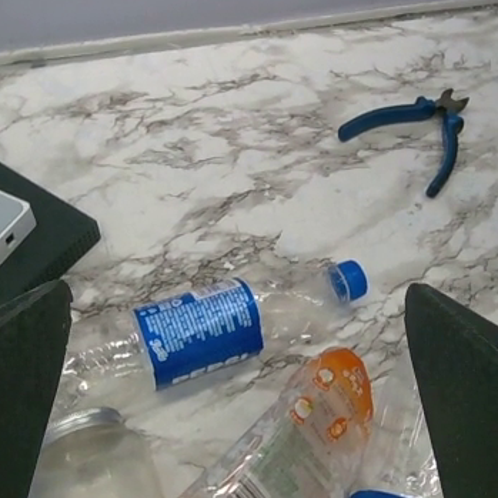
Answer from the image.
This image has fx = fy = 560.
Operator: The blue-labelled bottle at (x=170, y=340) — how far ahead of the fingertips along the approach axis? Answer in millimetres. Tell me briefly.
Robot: The approach-axis offset between the TCP and the blue-labelled bottle at (x=170, y=340) is 89 mm.
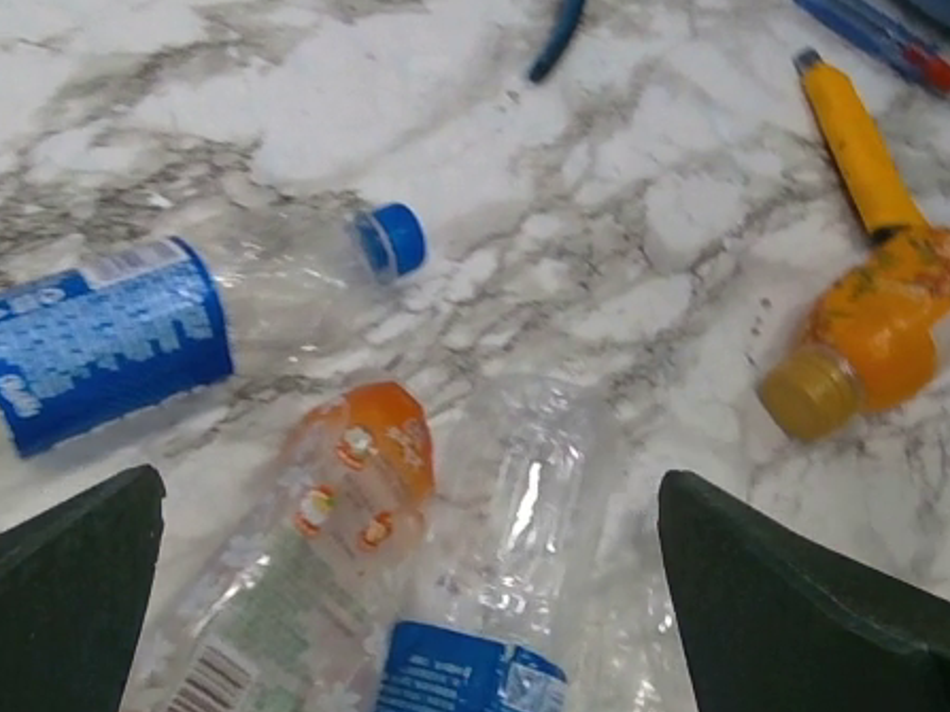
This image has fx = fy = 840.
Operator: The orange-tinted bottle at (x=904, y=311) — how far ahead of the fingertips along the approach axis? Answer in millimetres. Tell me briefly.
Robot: The approach-axis offset between the TCP and the orange-tinted bottle at (x=904, y=311) is 183 mm.
